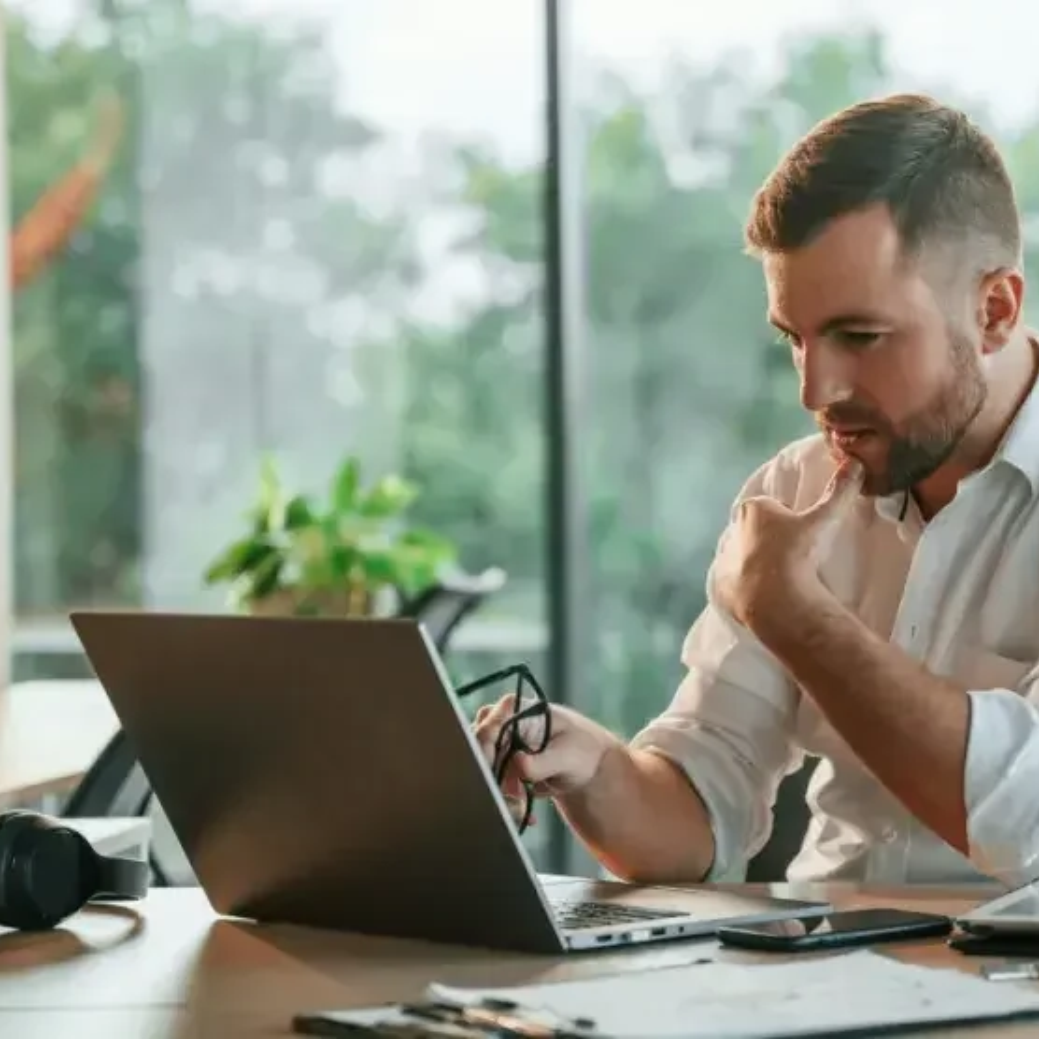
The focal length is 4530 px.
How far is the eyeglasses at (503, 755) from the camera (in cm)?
392.9
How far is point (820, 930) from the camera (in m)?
3.505
